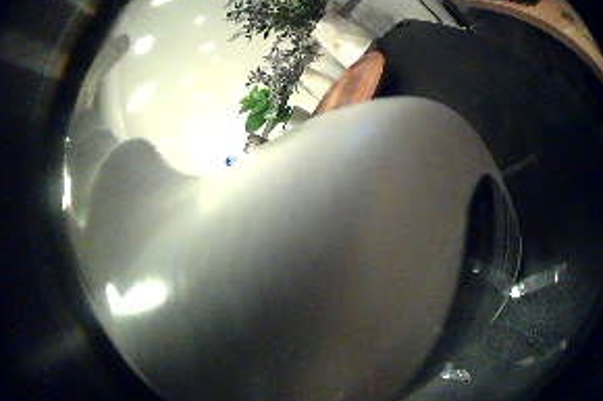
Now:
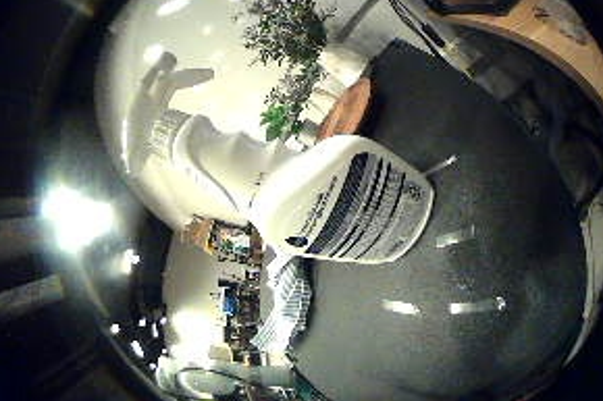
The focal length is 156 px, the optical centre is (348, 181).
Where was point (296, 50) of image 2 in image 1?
[287, 17]
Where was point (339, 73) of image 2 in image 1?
[339, 49]
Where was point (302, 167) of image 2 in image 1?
moved
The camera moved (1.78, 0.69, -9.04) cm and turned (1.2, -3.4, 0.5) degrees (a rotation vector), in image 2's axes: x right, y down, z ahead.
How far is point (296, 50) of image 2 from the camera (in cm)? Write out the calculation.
In image 1: (287, 17)
Lens distortion: too large to triangulate
Depth ≈ 30.5 cm
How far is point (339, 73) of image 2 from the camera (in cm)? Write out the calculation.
In image 1: (339, 49)
Lens distortion: too large to triangulate
Depth ≈ 38.8 cm
